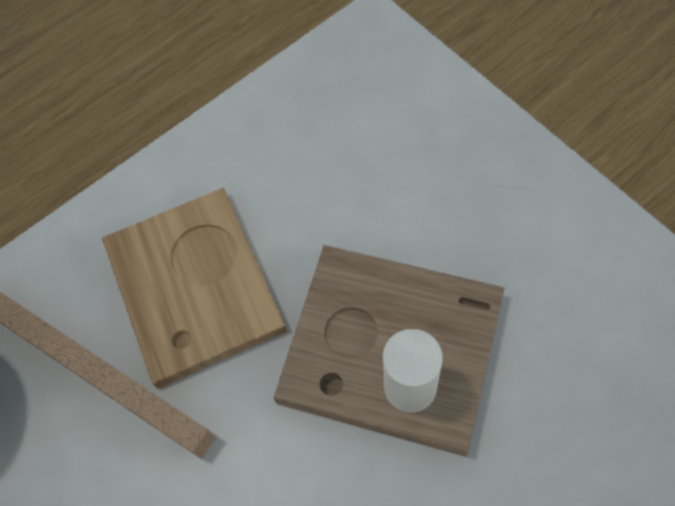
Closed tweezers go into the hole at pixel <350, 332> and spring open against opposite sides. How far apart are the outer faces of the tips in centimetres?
roughly 3 cm
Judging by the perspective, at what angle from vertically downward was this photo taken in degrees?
roughly 25 degrees
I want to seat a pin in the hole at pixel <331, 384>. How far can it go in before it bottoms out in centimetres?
roughly 1 cm
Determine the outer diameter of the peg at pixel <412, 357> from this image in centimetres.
roughly 3 cm
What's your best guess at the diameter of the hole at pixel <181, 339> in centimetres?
roughly 1 cm
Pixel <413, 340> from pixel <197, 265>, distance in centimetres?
roughly 15 cm
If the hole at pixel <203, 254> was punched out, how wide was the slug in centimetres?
roughly 4 cm
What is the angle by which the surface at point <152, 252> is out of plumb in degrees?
roughly 90 degrees
